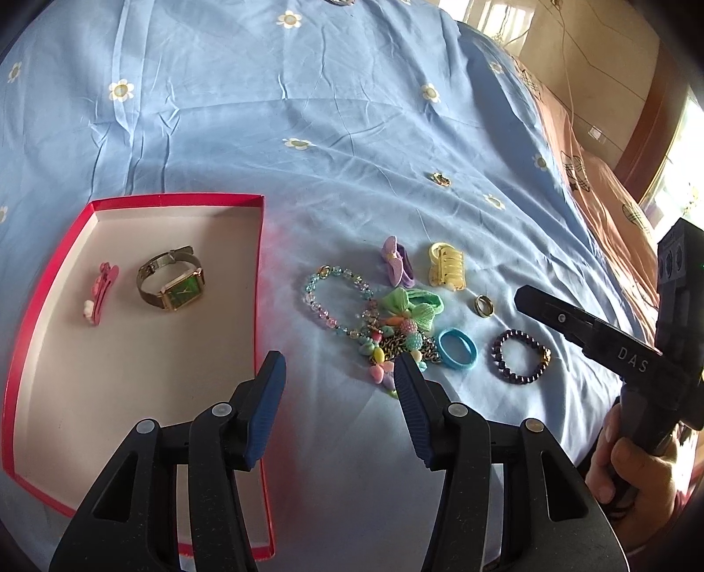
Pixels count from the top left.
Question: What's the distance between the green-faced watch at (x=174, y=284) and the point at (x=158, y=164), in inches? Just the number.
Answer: 9.3

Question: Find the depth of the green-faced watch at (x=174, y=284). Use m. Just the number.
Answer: 0.168

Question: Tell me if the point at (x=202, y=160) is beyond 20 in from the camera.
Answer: no

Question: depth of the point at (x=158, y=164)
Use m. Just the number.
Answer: 0.279

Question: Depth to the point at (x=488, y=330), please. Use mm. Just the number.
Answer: 222

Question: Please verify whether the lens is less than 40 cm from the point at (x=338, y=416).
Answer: yes

